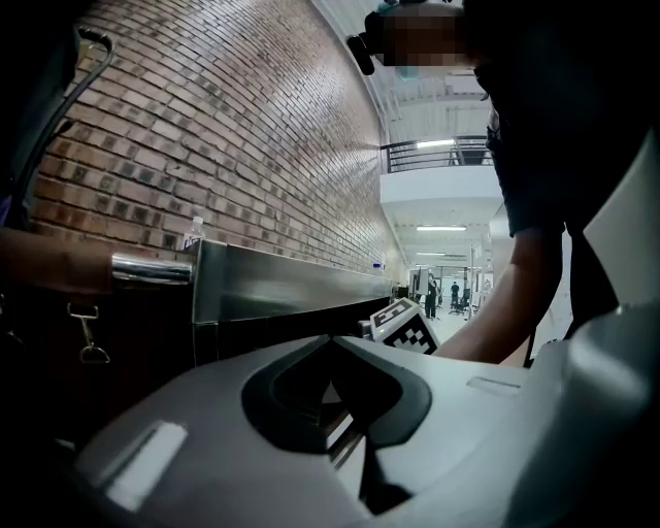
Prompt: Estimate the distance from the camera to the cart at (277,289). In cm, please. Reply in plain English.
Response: Somewhere near 19.0 centimetres.

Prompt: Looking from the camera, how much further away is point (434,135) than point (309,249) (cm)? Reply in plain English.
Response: Estimated 201.5 centimetres.

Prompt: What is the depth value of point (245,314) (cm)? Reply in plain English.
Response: Roughly 15.4 centimetres.

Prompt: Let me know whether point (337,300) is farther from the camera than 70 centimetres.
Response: No.

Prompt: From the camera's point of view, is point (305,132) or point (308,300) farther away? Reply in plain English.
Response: Point (305,132) is further.

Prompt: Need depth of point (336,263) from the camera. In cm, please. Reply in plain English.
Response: 135.5 centimetres.

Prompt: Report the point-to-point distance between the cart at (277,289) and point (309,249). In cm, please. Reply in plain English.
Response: ~84.6 centimetres

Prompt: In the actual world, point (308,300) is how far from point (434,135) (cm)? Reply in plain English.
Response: Approximately 530.9 centimetres.

